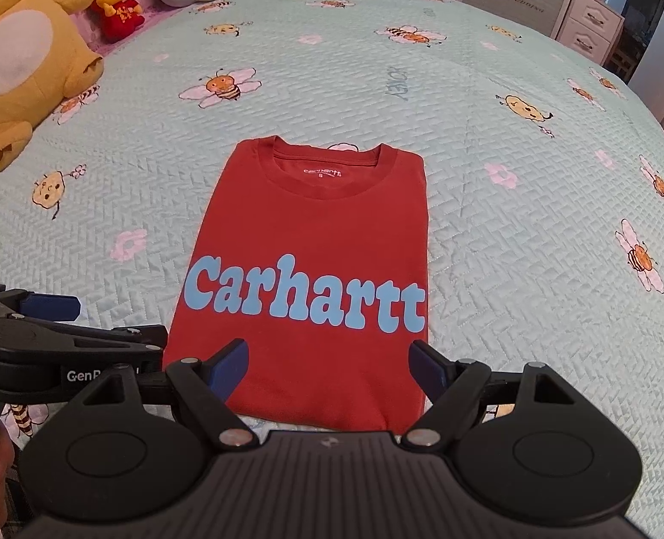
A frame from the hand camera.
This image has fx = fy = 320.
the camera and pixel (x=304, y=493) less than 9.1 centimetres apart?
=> yes
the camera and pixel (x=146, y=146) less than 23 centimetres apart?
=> no
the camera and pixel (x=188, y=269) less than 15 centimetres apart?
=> no
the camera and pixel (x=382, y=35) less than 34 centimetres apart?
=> no
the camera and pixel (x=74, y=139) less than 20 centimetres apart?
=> no
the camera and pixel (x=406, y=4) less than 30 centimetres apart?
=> no
